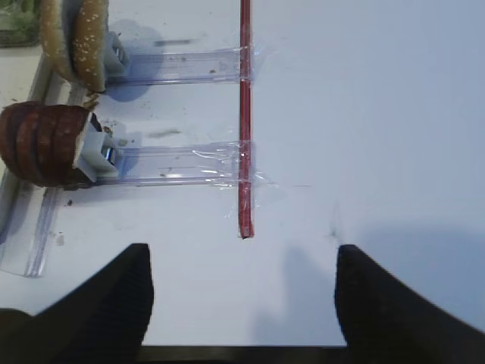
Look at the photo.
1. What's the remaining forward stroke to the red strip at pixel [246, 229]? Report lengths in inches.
6.2
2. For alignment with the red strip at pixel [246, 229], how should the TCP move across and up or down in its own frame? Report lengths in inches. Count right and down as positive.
0.1, 3.0
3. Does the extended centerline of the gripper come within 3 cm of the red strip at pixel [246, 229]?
Nope.
